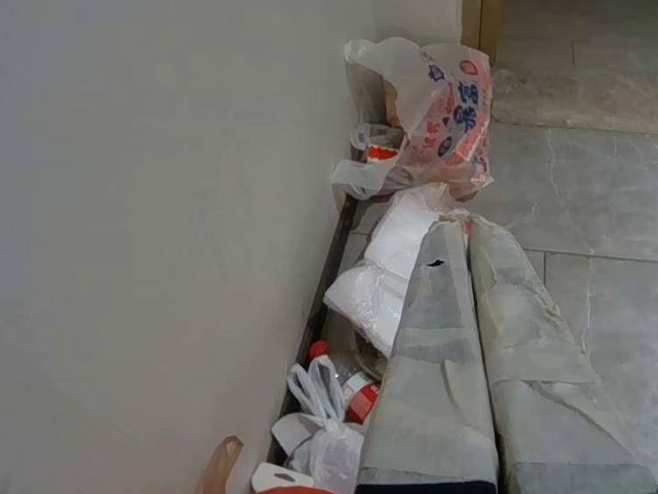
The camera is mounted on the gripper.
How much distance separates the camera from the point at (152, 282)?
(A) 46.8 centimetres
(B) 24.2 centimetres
(A)
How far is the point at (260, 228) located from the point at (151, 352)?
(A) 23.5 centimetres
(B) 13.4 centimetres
(A)
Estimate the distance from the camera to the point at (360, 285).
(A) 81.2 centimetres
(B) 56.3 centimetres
(A)
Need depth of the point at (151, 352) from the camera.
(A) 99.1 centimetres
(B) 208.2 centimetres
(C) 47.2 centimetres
(C)
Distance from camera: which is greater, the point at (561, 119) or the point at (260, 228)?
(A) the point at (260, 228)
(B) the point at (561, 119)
(B)
